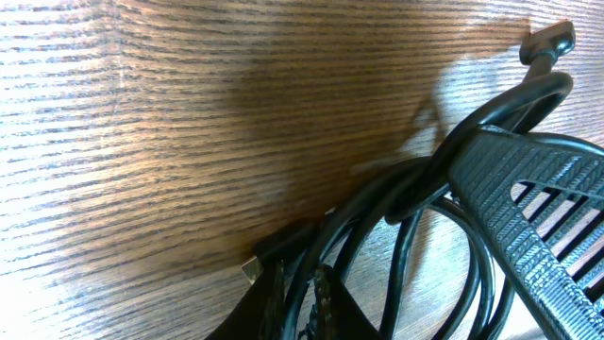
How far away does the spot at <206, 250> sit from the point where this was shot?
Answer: 9 cm
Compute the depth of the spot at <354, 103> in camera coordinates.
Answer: 10 cm
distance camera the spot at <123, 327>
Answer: 9 cm
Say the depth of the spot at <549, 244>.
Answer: 7 cm
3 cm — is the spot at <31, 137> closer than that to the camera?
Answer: nope
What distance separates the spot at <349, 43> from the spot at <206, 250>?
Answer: 7 cm
